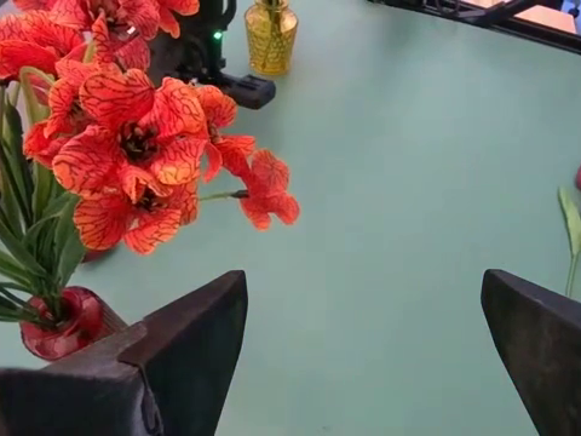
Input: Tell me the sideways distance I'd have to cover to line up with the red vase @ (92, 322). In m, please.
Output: 0.171 to the left
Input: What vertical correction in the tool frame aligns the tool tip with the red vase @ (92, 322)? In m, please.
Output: 0.098 down
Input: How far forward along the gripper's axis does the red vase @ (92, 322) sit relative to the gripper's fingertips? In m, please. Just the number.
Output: 0.126
